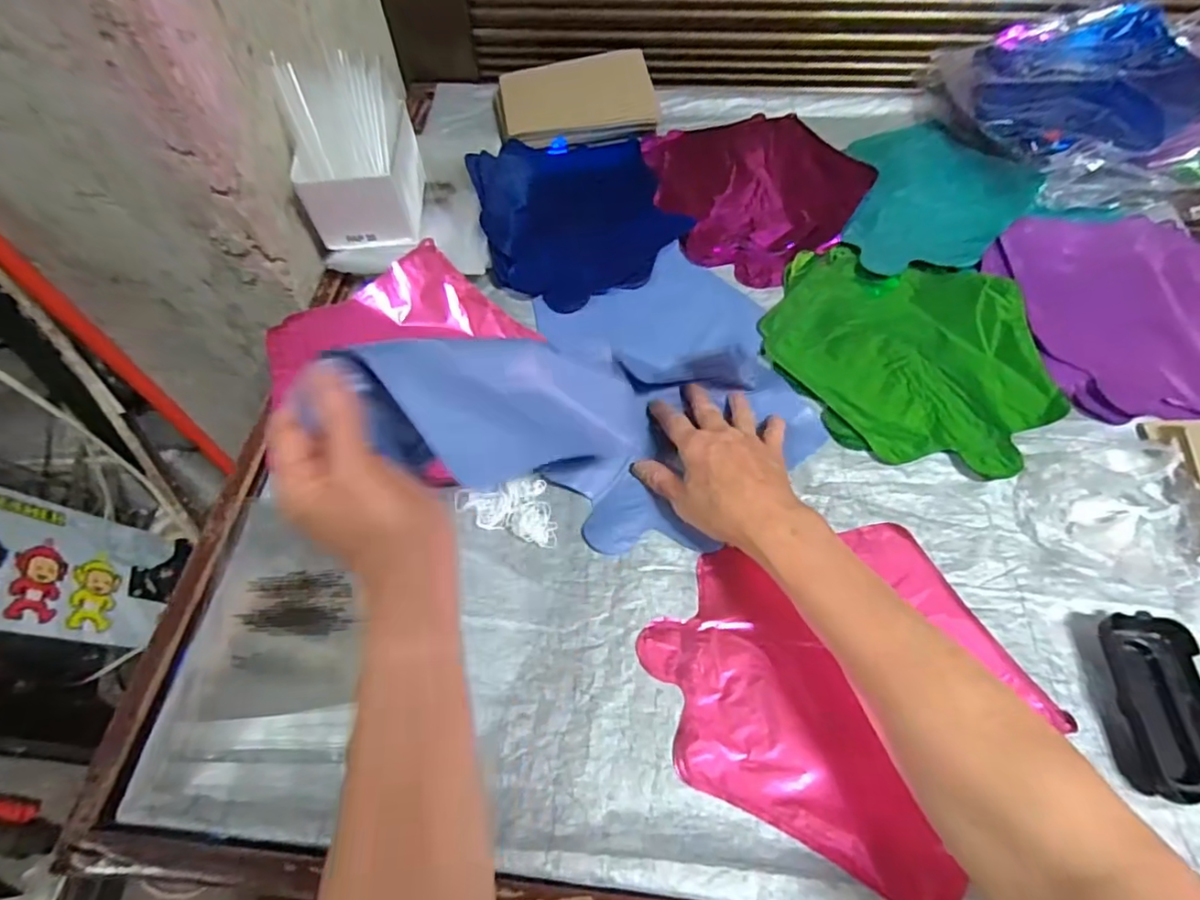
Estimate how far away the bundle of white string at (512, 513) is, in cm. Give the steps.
Opposite edges: (456, 508), (551, 508)
Physical size: about 7.5 cm
Size in the image = 551 - 456 = 95 px
Focal length: about 610 px
Distance from the camera = focal length * physical size / size in the image = 610 * 7.5 / 95 = 48.2 cm
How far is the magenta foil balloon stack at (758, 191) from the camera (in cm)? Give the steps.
Opposite edges: (653, 172), (876, 172)
Physical size: about 25.2 cm
Size in the image = 876 - 653 = 223 px
Distance from the camera = focal length * physical size / size in the image = 610 * 25.2 / 223 = 68.9 cm
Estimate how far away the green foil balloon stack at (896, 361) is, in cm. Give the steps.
Opposite edges: (763, 345), (1071, 406)
Physical size: about 28.3 cm
Size in the image = sqrt((1071 - 763)^2 + (406 - 345)^2) = 314 px
Distance from the camera = focal length * physical size / size in the image = 610 * 28.3 / 314 = 55.0 cm
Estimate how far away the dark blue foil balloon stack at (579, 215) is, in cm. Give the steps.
Opposite edges: (480, 225), (694, 225)
Physical size: about 23.2 cm
Size in the image = 694 - 480 = 214 px
Distance from the camera = focal length * physical size / size in the image = 610 * 23.2 / 214 = 66.1 cm
